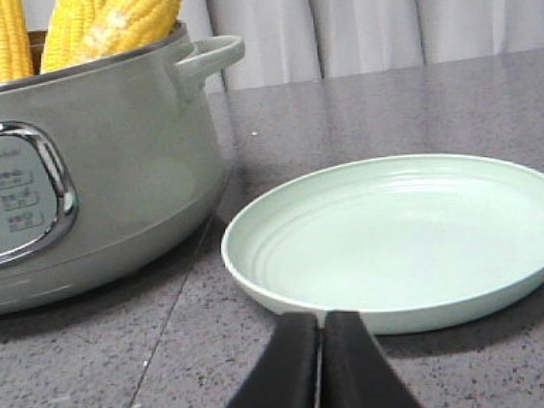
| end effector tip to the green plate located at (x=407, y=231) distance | 312 mm. |
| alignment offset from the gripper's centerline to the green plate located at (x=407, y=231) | Right: 55 mm, down: 107 mm. |
